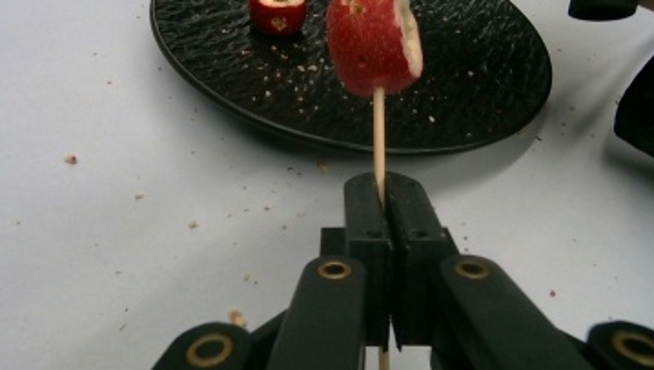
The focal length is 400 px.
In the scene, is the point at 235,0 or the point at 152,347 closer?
the point at 152,347

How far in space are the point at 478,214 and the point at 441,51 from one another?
10.5 centimetres

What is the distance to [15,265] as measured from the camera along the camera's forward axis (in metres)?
0.127

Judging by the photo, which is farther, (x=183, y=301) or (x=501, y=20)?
(x=501, y=20)

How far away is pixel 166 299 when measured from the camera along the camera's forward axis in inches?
4.96

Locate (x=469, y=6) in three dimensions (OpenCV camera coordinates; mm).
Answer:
(90, -114, 247)

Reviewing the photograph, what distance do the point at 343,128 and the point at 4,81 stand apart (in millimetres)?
150

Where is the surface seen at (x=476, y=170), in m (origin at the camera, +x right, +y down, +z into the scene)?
(0.069, -0.007, 0.180)

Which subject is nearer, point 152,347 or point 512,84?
point 152,347

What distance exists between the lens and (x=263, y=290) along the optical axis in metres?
0.132

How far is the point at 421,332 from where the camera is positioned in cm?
7.7

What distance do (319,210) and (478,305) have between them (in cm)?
9.9

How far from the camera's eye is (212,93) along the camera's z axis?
153 mm

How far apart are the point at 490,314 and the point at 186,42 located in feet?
0.555

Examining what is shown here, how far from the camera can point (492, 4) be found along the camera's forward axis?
0.244m

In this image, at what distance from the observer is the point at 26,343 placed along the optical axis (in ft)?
0.373

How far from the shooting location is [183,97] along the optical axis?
18.4 cm

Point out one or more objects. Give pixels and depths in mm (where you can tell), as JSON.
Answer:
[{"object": "black textured plate", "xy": [500, 75], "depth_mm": 204}, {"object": "thin wooden skewer", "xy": [378, 133]}]
